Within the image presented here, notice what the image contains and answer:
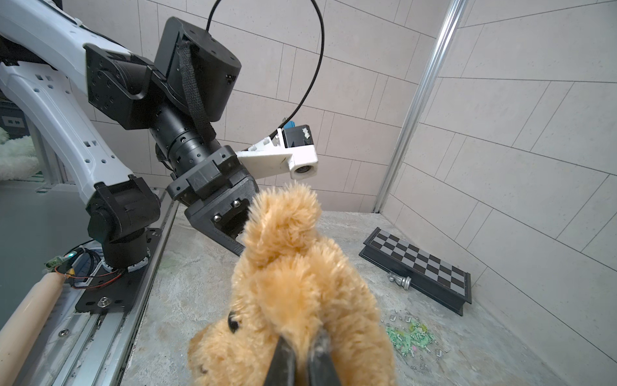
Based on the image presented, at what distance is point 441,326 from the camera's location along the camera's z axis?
17.61 inches

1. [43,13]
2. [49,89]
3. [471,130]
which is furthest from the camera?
[471,130]

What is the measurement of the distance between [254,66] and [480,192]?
0.673 metres

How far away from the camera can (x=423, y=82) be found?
0.765m

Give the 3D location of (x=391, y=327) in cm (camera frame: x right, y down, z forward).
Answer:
(15.6, 23.7, 41.1)

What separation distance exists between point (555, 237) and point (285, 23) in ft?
2.489

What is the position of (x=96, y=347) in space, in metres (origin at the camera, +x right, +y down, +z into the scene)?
(-0.281, 0.190, 0.262)

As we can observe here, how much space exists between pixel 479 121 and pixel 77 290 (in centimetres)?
92.0

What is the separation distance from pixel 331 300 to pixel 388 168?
33.25 inches

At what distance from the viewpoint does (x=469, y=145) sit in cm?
63.5

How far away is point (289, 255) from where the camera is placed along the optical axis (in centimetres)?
9.6

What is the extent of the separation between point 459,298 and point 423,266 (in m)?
0.090

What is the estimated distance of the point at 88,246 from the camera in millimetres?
381

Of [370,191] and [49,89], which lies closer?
[49,89]

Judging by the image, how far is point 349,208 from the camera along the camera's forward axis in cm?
90.2

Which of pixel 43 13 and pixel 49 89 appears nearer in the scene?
pixel 43 13

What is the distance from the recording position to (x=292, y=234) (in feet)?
0.330

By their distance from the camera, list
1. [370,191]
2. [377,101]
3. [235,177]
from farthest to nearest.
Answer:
[370,191] → [377,101] → [235,177]

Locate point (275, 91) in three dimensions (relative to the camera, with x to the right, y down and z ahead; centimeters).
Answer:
(-9.9, -27.3, 65.1)

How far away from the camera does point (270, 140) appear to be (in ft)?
0.800

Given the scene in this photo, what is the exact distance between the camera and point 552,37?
1.687ft

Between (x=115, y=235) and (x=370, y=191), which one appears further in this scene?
(x=370, y=191)

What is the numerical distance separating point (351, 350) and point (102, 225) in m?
0.377
